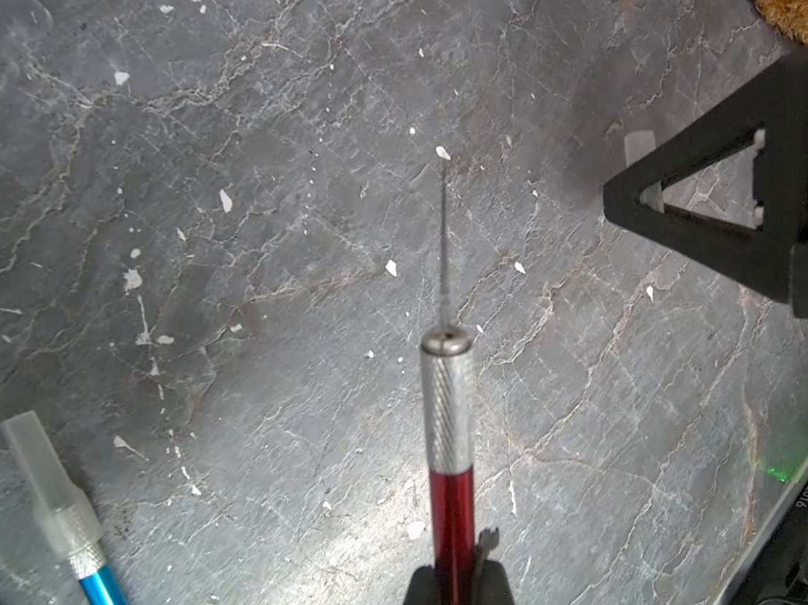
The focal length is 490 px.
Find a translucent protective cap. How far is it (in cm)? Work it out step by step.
Pixel: (65, 516)
Endpoints: (14, 416), (81, 549)
Apparent span = sqrt((81 - 14)^2 + (549 - 416)^2) = 149 px
Actual span ≈ 3.9 cm
Depth = focal length * actual span / apparent span = 490 * 3.9 / 149 = 12.8 cm
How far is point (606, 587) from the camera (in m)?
0.232
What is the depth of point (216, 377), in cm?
16.3
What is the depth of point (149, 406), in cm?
15.5
